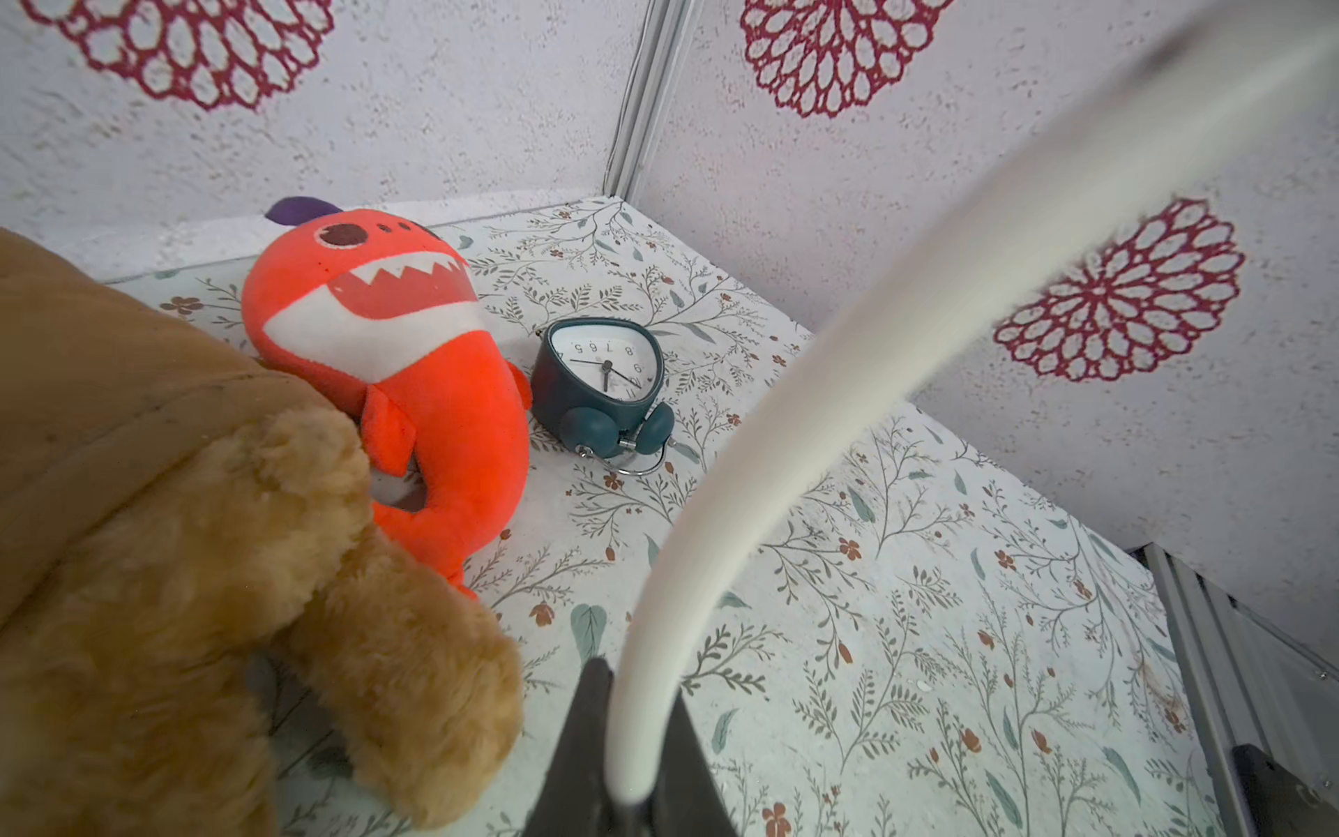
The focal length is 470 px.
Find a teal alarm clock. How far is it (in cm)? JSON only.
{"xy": [597, 376], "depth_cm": 29.1}
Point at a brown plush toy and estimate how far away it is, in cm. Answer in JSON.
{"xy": [192, 545], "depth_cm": 11.3}
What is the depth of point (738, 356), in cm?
45.7
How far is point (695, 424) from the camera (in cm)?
36.6
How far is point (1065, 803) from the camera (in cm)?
26.3
